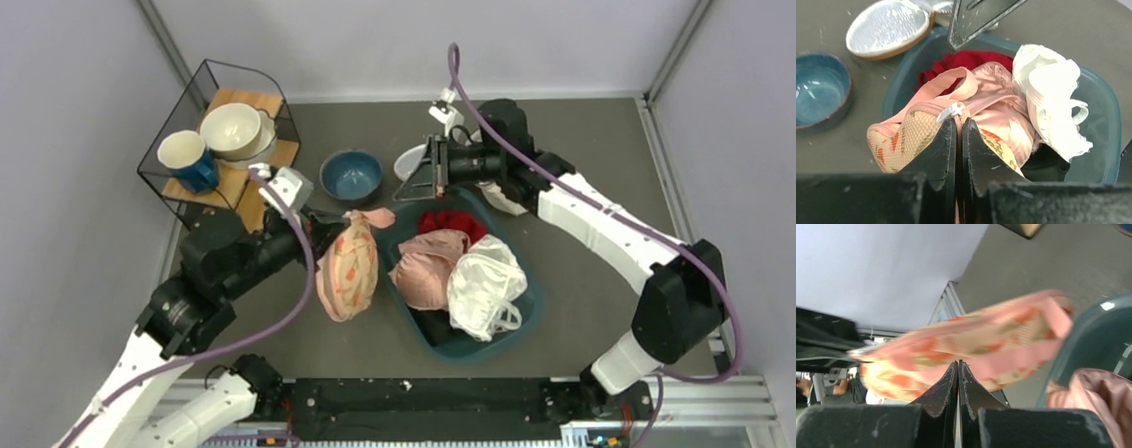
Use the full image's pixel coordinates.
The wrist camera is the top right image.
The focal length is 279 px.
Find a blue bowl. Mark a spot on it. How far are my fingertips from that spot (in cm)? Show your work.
Where the fingertips would meet: pixel (960, 126), depth ~ 14.9 cm
Blue bowl: pixel (802, 90), depth ~ 47.9 cm
Ahead = object depth - fingertip depth = 47.9 - 14.9 = 33.0 cm
Right of the fingertips ~ -27.2 cm
Down from the fingertips ~ -1.9 cm
Straight-line distance = sqrt(ahead**2 + right**2 + down**2) = sqrt(33.0**2 + (-27.2)**2 + (-1.9)**2) = 42.8 cm
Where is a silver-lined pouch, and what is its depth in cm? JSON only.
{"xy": [888, 26], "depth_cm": 49.7}
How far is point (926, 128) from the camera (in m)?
0.166
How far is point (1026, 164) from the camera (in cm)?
41.1
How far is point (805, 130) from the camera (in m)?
0.457
